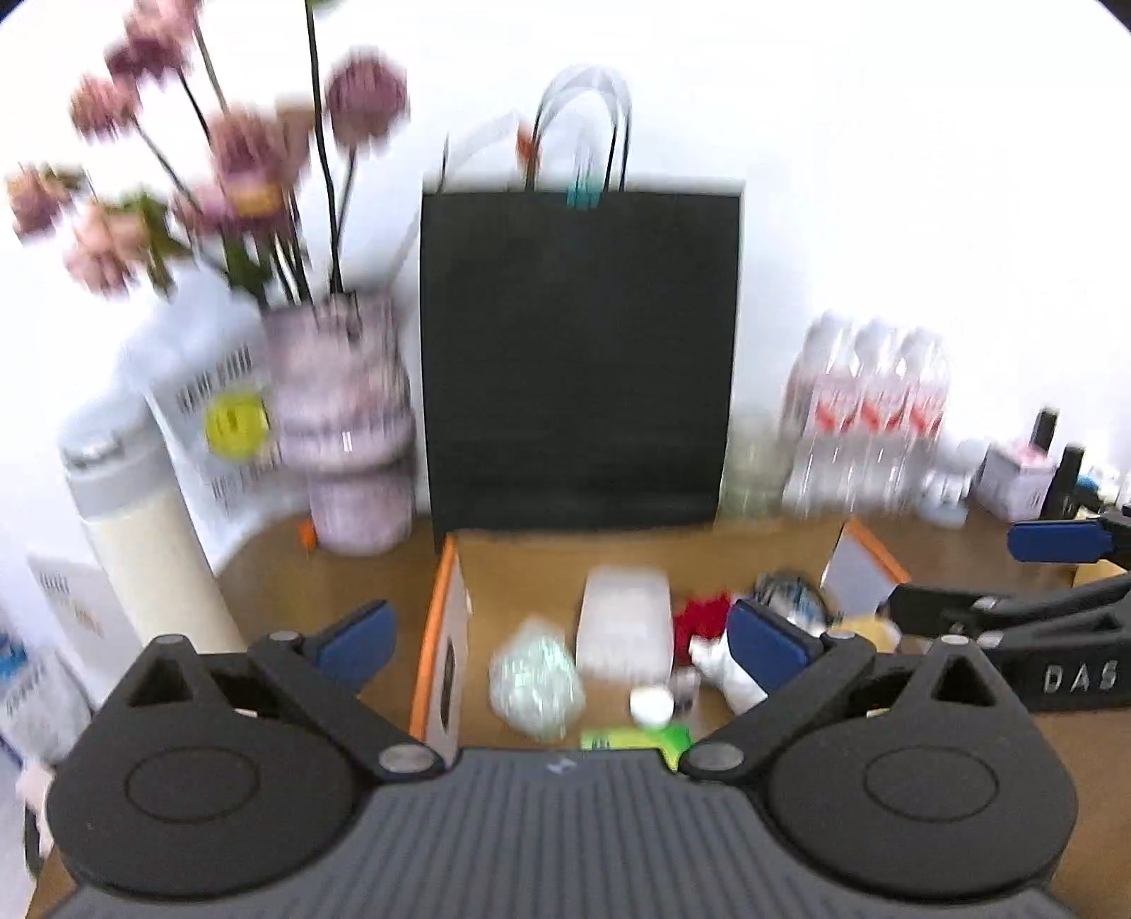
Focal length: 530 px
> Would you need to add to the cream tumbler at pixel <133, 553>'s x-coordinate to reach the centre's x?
Yes.
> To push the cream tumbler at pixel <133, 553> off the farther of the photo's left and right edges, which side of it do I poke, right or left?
Left.
